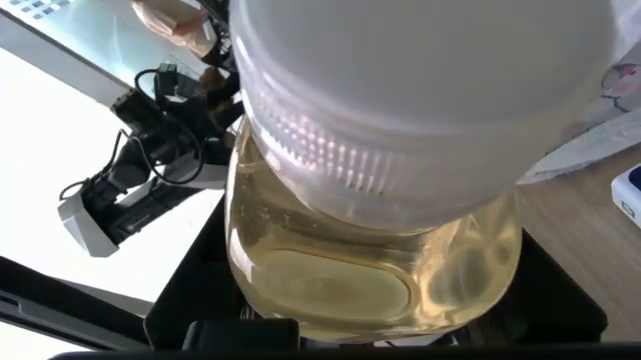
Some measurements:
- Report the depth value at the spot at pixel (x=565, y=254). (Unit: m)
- 0.382 m.
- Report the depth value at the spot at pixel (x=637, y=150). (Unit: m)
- 0.384 m.
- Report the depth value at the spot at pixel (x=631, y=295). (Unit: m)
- 0.327 m.
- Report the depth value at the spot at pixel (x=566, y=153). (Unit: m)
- 0.383 m.
